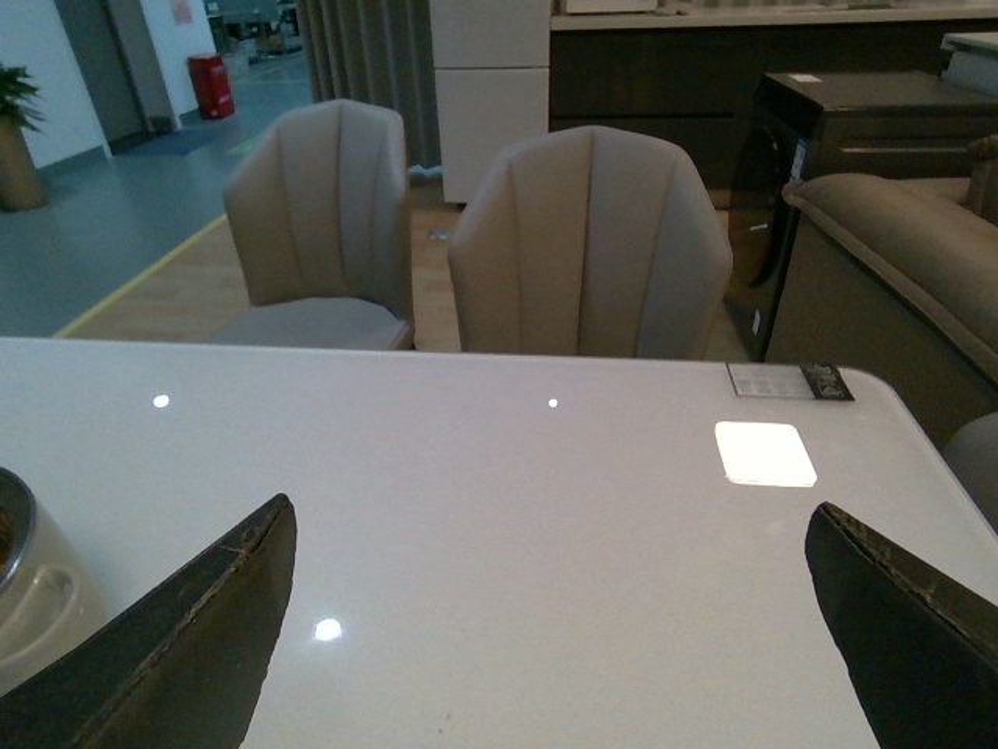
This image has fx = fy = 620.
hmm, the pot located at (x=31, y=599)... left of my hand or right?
left
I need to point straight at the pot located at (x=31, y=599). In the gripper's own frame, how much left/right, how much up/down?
Left by 0.280 m; down by 0.219 m
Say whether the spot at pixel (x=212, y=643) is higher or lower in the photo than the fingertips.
Lower
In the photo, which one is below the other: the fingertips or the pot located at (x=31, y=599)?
The pot located at (x=31, y=599)
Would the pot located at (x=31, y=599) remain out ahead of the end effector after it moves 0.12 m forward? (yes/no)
Yes
